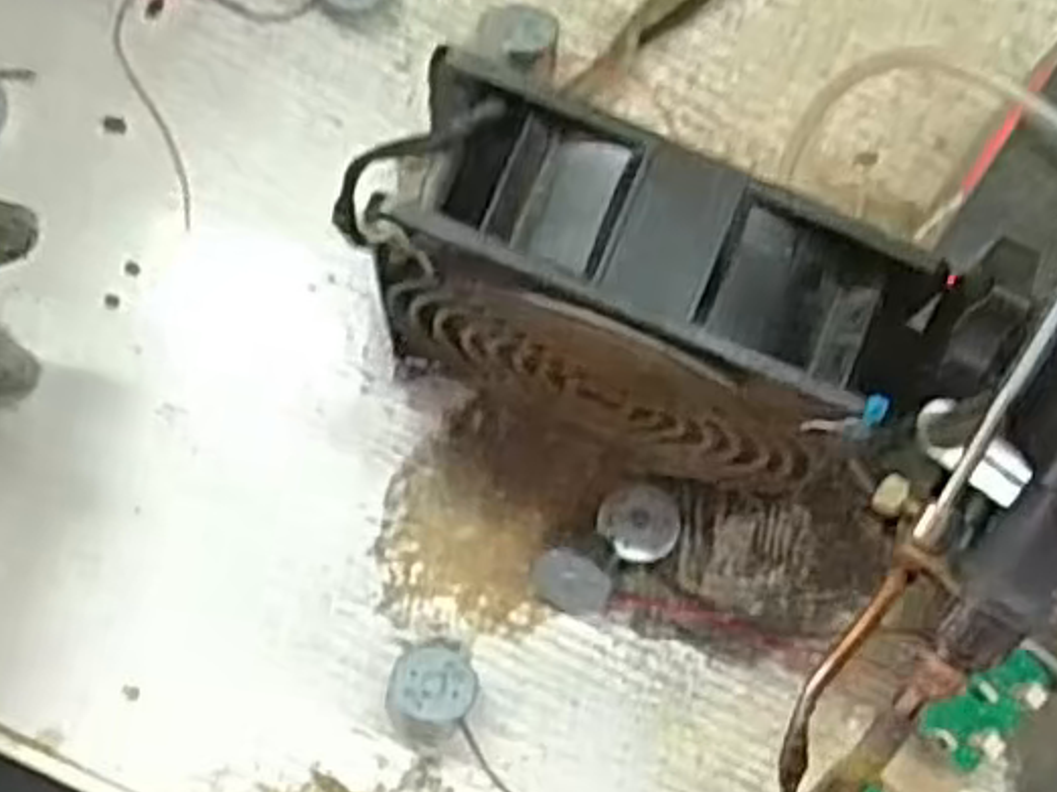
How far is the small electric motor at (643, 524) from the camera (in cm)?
37.3
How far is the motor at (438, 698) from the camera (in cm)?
35.9
